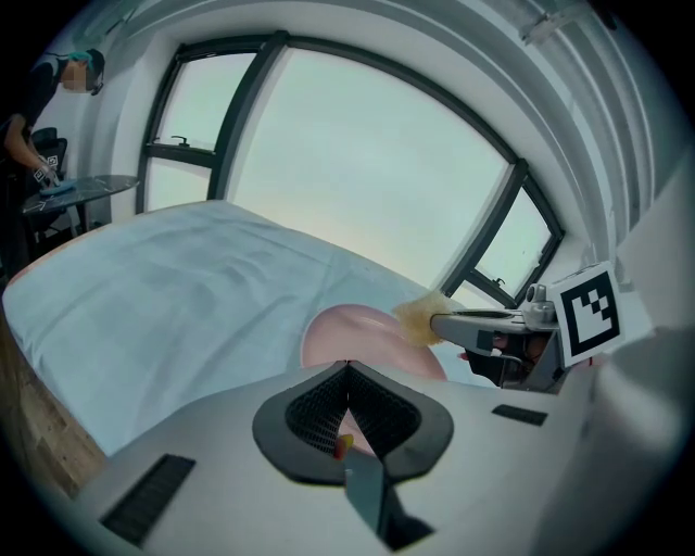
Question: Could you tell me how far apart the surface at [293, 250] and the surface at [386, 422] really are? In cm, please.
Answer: 47.5 centimeters

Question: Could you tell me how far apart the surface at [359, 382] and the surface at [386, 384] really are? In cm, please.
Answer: 2.2 centimeters

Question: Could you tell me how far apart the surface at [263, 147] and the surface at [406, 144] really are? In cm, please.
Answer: 82.3 centimeters

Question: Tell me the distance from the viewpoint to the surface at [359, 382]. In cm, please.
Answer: 8.6 centimeters

